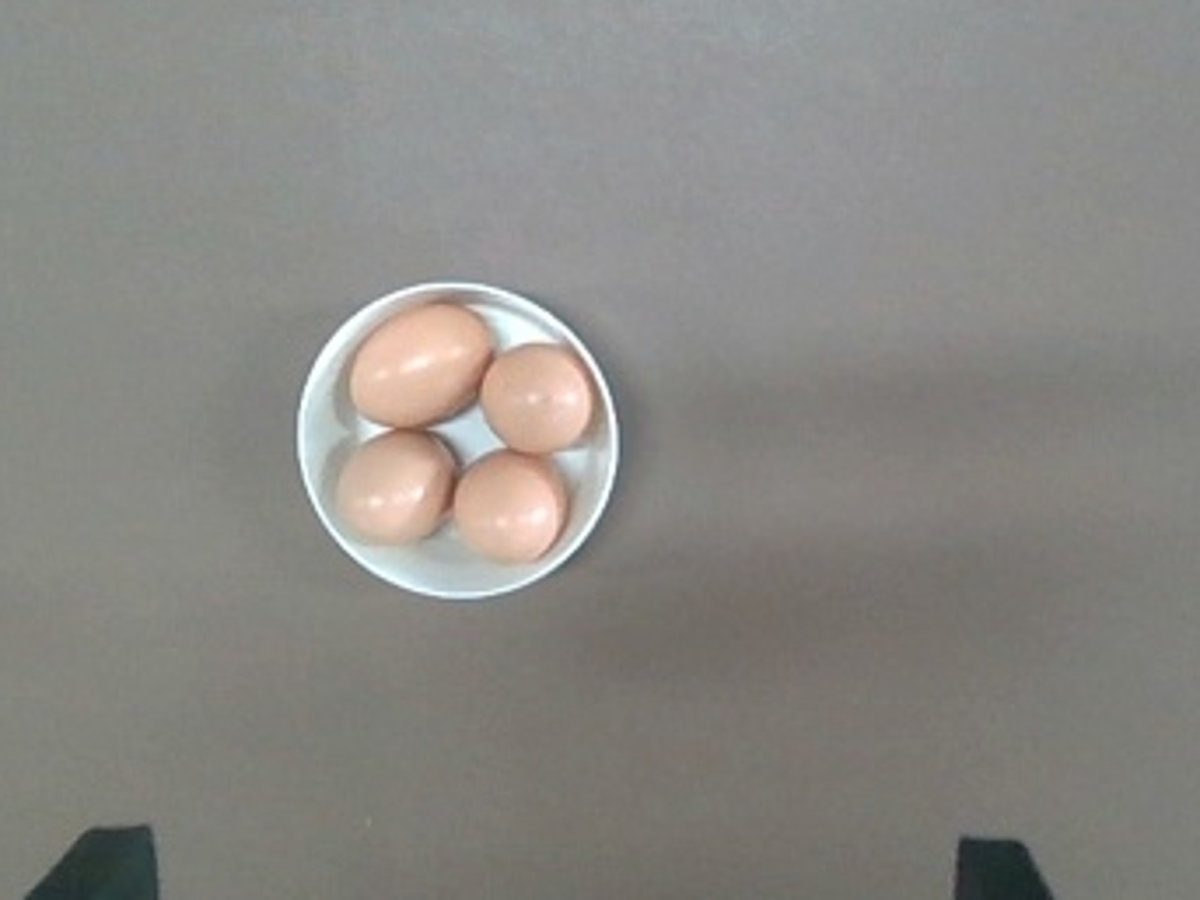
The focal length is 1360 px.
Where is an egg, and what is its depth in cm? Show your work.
Location: (414, 376)
Edge pixels: (353, 400), (487, 333)
Apparent span = √((487 − 353)² + (400 − 333)²) = 150 px
Real span ≈ 5.7 cm
Depth = focal length × real span / apparent span = 1360 × 5.7 / 150 = 51.7 cm
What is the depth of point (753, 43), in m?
0.522
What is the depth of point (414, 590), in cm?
55.9
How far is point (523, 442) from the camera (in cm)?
50.3
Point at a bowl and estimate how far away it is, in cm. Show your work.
Location: (435, 569)
Edge pixels: (299, 441), (617, 441)
Apparent span = 617 − 299 = 318 px
Real span ≈ 12.2 cm
Depth = focal length × real span / apparent span = 1360 × 12.2 / 318 = 52.2 cm
